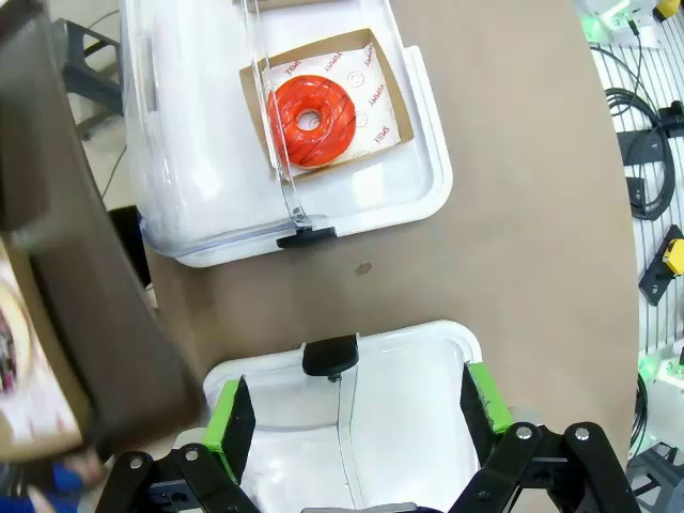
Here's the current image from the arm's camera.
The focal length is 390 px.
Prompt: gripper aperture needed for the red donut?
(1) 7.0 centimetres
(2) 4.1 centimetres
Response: (1) 7.0 centimetres

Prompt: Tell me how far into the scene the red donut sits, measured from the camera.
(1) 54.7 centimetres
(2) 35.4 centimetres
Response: (2) 35.4 centimetres

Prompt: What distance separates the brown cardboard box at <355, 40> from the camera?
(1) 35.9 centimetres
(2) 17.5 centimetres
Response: (1) 35.9 centimetres

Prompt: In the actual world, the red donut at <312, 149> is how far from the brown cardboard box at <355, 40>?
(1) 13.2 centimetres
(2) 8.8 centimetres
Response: (1) 13.2 centimetres

